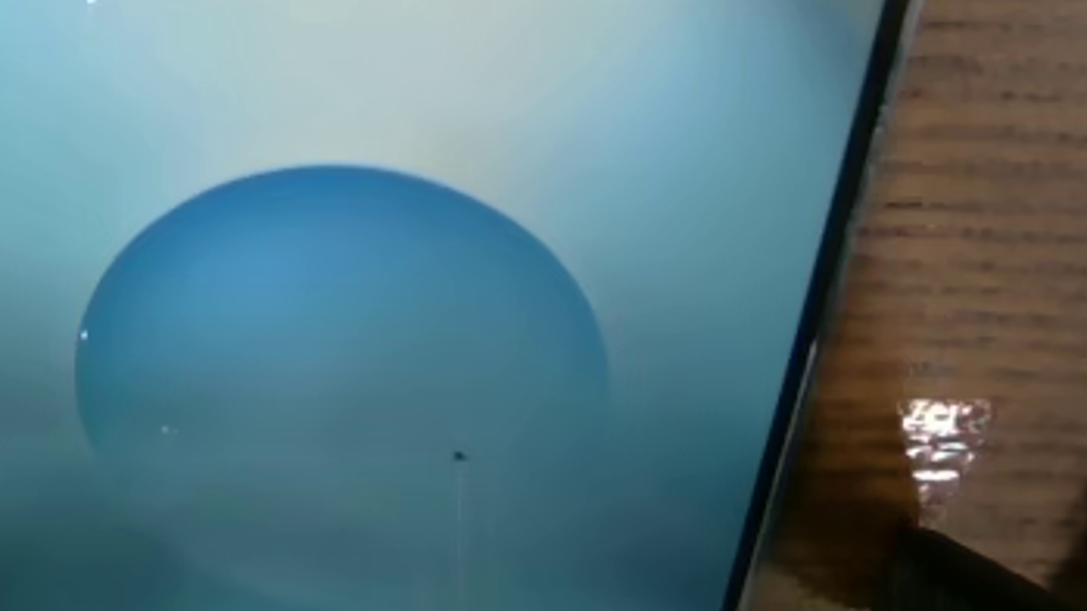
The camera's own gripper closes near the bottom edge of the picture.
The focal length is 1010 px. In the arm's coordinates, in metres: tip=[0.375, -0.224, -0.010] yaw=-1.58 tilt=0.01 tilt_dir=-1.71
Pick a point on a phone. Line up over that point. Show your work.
Phone: at (353, 48)
Spot straight below the gripper: (390, 582)
Offset right in the image ≈ -0.003 m
Offset up in the image ≈ 0.052 m
Image right, in the arm's axes = (cos(yaw), sin(yaw)) = (cos(-1.58), sin(-1.58)) = (-0.009, -1.000)
Image up, in the arm's axes = (-sin(yaw), cos(yaw)) = (1.000, -0.009)
Move = offset right * image right + offset up * image up = -0.003 * (-0.009, -1.000) + 0.052 * (1.000, -0.009) = (0.052, 0.003) m
Goal = tip + move = (0.375, -0.224) + (0.052, 0.003) = (0.427, -0.221) m
Distance to move = sqrt(0.052^2 + 0.003^2) = 0.052 m
Lined up already (within 0.02 m)? 0.052 >= 0.02, so no
